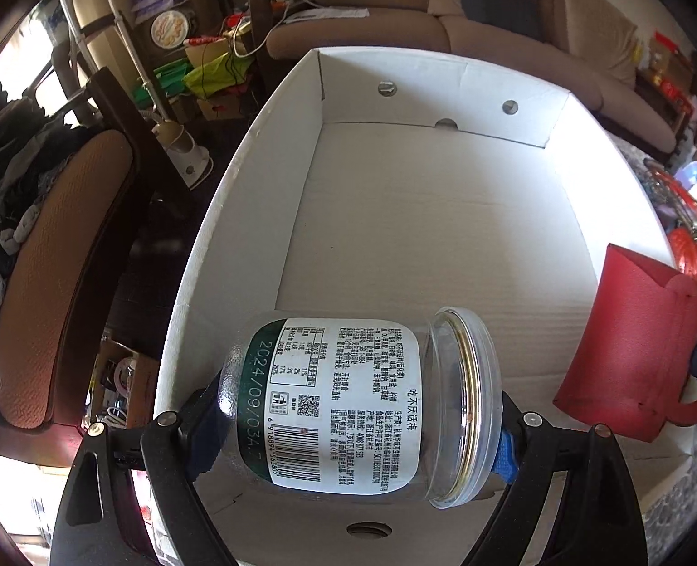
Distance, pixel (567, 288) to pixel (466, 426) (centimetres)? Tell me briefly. Close to 21.6 cm.
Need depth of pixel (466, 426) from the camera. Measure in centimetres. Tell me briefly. Maybe 6.8 cm.
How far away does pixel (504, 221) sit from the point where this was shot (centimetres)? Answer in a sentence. It's about 23.2 cm away.
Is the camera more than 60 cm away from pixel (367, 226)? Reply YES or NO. NO
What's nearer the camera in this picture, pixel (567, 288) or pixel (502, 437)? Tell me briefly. Pixel (502, 437), it seems.
